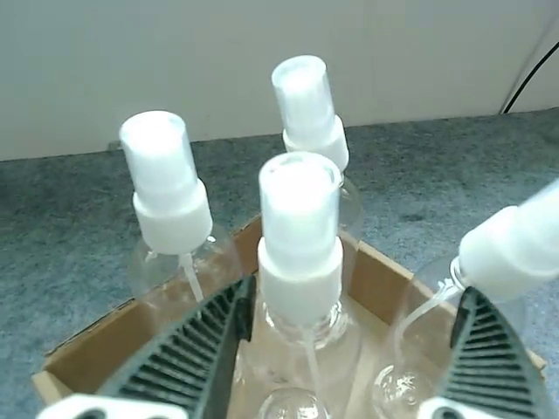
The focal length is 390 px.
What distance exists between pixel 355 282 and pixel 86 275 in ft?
0.538

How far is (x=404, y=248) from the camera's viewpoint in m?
0.270

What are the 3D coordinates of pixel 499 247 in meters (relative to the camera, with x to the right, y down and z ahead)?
(0.054, 0.010, 0.102)

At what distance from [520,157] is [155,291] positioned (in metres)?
0.340

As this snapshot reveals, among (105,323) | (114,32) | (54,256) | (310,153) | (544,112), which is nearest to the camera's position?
(310,153)

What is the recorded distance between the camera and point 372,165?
338 millimetres

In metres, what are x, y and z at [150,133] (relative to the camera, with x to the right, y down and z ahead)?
(-0.038, -0.021, 0.107)

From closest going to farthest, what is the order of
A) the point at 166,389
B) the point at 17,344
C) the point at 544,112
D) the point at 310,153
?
the point at 166,389, the point at 310,153, the point at 17,344, the point at 544,112

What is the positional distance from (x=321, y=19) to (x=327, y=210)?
26.5 centimetres

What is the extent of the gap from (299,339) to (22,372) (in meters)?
0.169

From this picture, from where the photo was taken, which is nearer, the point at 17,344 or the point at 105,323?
the point at 105,323

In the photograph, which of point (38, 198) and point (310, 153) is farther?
point (38, 198)

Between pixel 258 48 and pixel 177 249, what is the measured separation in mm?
229

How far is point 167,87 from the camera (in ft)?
1.032

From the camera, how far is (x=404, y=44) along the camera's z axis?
0.334 metres

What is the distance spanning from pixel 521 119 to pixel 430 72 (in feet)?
0.397

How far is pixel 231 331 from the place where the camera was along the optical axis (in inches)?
3.91

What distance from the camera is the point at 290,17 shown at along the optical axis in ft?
0.978

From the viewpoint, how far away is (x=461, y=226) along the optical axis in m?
0.287

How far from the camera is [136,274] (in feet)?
0.469

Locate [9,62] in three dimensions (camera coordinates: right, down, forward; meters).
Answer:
(-0.198, -0.104, 0.276)

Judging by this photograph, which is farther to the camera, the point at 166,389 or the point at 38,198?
the point at 38,198

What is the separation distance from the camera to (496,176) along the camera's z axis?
33.3cm
